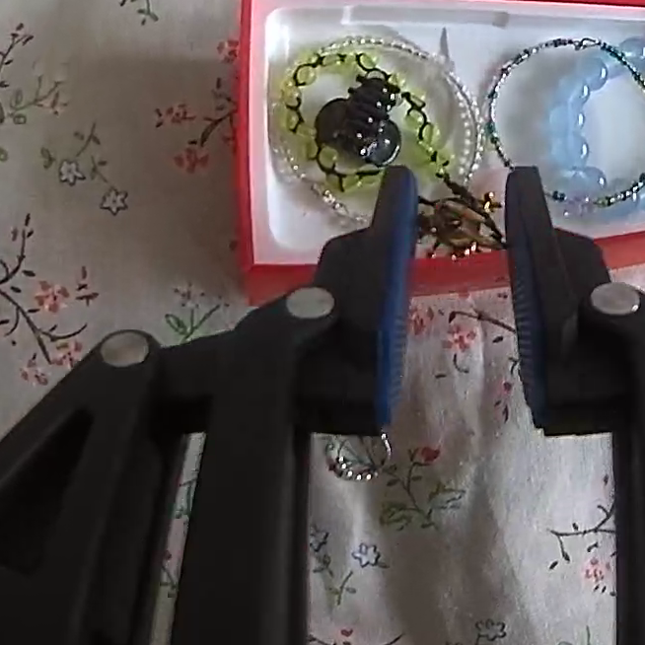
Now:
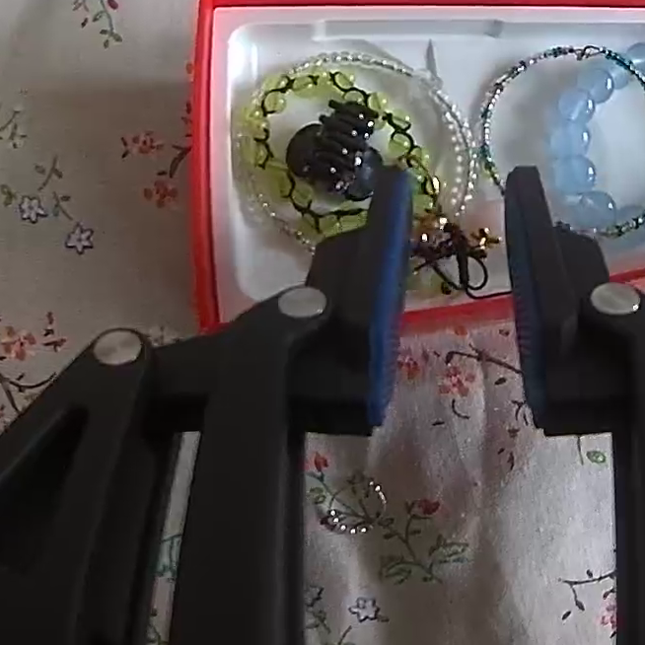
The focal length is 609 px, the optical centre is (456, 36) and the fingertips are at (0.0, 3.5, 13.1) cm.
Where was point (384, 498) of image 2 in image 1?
[389, 446]
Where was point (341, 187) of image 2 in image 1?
[363, 153]
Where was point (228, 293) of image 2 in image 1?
[261, 243]
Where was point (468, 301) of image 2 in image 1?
[471, 263]
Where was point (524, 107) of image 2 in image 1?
[526, 89]
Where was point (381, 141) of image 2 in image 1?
[399, 115]
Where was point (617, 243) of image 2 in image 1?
[607, 212]
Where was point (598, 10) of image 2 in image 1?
[595, 7]
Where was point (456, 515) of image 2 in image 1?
[454, 462]
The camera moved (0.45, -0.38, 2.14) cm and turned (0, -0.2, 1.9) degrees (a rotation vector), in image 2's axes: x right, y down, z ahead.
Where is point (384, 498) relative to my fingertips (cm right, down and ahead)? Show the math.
Same point in image 1: (389, 446)
Lens distortion: too large to triangulate
Estimated depth ≈ 13.5 cm
Right of the camera ≈ -2.0 cm
Down from the camera ≈ 13.1 cm
Offset = (right, down, depth) - fingertips = (-2.0, 13.1, 13.5) - (0.0, 3.5, 13.1) = (-2.0, 9.6, 0.4) cm
Would closing now pinch that exact spot? no
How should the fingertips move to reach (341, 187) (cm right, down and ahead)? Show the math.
Same point in image 1: (363, 153)
Lens distortion: too large to triangulate
Estimated depth ≈ 14.0 cm
Right of the camera = (x - centre x) · depth / focal length = (341 - 456) · 14.0 / 609 = -2.6 cm
Down from the camera = (y - centre y) · depth / focal length = (187 - 36) · 14.0 / 609 = 3.5 cm
Offset = (right, down, depth) - fingertips = (-2.6, 3.5, 14.0) - (0.0, 3.5, 13.1) = (-2.6, 0.0, 0.9) cm
Would closing now pinch that exact spot? maybe
